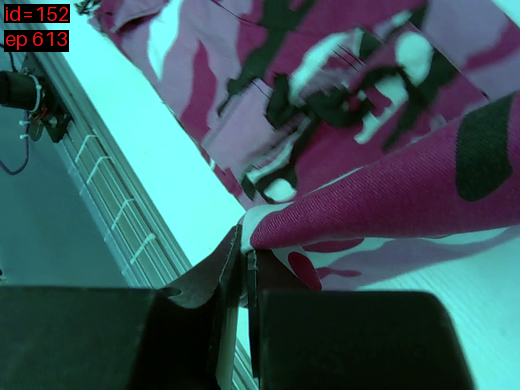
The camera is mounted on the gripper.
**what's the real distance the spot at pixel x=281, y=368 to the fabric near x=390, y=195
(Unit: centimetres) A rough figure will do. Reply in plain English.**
That's roughly 8cm.

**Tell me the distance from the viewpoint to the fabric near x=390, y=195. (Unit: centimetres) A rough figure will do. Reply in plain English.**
9cm, roughly.

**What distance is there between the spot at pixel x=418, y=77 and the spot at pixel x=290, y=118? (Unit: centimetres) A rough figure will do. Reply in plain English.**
roughly 11cm

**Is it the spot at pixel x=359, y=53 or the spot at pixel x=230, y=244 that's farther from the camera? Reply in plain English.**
The spot at pixel x=359, y=53 lies farther out.

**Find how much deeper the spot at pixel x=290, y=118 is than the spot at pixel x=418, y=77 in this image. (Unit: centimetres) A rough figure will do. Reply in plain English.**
About 5cm.

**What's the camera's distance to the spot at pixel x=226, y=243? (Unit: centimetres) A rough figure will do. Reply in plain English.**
12cm.

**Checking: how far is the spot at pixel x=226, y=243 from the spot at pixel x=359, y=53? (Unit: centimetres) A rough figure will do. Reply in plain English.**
Roughly 21cm in a straight line.

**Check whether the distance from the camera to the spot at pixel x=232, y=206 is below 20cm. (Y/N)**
N

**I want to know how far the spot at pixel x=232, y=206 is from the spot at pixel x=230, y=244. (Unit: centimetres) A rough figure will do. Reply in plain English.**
Roughly 24cm in a straight line.

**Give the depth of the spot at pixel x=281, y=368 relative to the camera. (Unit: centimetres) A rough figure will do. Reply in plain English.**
It's roughly 3cm from the lens.

